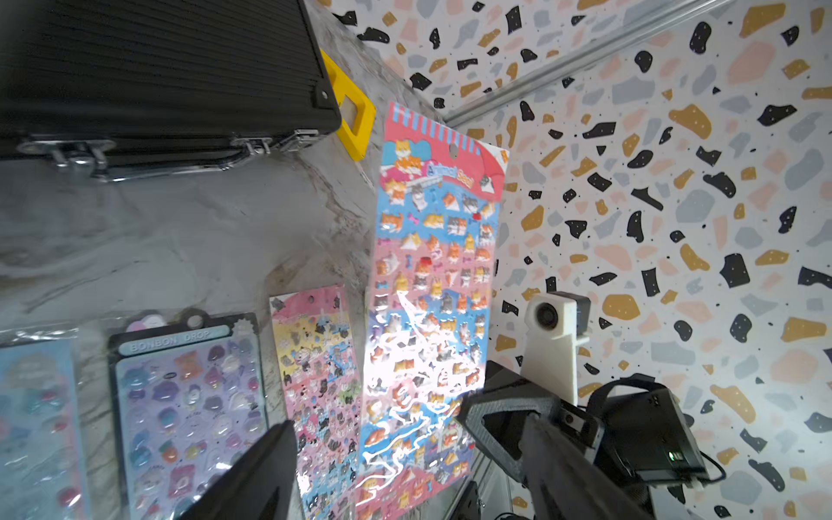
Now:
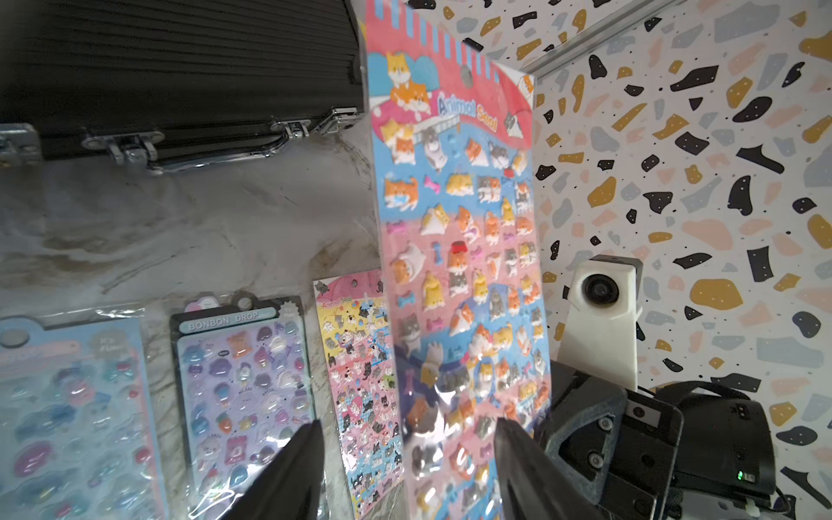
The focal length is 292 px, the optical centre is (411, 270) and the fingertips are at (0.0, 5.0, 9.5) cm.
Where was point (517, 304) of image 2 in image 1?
[464, 307]
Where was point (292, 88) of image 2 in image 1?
[255, 107]
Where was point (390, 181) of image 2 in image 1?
[385, 214]
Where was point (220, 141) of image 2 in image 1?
[173, 152]
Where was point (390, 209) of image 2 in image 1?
[382, 231]
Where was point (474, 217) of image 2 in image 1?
[440, 243]
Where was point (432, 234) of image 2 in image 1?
[407, 249]
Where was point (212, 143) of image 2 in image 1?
[164, 153]
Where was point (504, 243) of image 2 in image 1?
[462, 264]
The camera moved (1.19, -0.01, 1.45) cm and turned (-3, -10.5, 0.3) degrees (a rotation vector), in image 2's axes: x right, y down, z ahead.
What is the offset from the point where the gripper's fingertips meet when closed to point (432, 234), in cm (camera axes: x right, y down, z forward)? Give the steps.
In image 1: (407, 249)
Lens distortion: small
With the camera's turn undone = (407, 249) rotated by (3, 10.5, -0.3) degrees = (461, 233)
Shift in x = 461 − 432 = 29 px
Pixels from centre = 461 − 411 = 50 px
Depth = (focal length × move right − pixels from centre × move ahead) / shift = (292 × 1.19 − 50 × 1.45) / 29 = (347.48 − 72.5) / 29 = 274.98 / 29 = 9.5 cm
Right of the camera = (x − centre x) × depth / focal length = (432 − 411) × 9.5 / 292 = 0.7 cm
Down from the camera = (y − centre y) × depth / focal length = (234 − 270) × 9.5 / 292 = -1.2 cm
From the fingertips = (right, down, depth) − fingertips = (0.7, -1.2, 9.5) − (0.0, 5.0, 9.5) = (0.7, -6.2, 0.0) cm
Is that point where the fingertips would close? no
